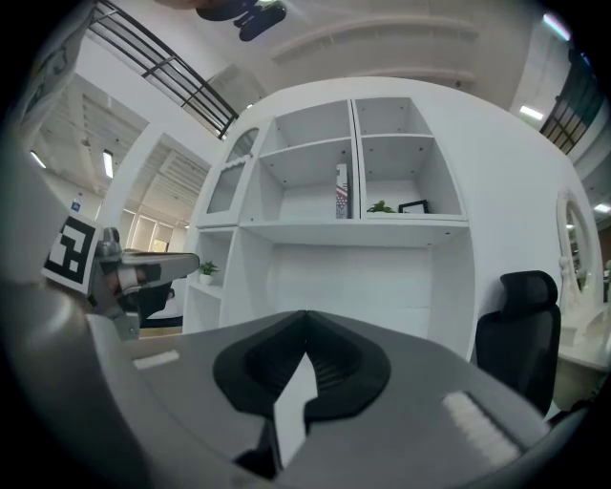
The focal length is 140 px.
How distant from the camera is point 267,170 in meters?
0.627

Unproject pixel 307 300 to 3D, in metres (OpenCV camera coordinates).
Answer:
(0.004, 0.262, 0.625)

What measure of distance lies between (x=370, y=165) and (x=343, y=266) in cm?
44.3

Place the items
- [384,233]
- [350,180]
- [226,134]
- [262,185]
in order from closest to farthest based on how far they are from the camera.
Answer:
[384,233], [350,180], [262,185], [226,134]

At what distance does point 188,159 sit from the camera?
1673 millimetres

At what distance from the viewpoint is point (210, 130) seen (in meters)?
1.732

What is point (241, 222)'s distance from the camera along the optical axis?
0.496 metres

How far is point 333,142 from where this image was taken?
0.454 m

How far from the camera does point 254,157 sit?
554 mm

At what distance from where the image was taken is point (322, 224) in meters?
0.385

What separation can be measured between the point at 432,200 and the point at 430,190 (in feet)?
0.138

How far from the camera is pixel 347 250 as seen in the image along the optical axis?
60.9 cm

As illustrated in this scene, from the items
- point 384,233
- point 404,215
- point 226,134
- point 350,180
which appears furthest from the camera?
point 226,134

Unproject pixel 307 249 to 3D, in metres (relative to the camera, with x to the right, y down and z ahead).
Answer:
(0.004, 0.035, 0.685)

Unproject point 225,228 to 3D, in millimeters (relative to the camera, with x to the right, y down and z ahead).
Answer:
(-310, -52, 507)

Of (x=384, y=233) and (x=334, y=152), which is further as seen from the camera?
(x=334, y=152)

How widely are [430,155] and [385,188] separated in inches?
9.50

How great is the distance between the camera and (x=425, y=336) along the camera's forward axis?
0.397 m

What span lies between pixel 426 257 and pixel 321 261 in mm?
441

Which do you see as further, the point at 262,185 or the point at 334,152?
the point at 262,185

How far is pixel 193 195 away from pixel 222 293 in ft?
10.538

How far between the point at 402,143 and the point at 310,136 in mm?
533

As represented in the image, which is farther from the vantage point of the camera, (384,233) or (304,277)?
(304,277)
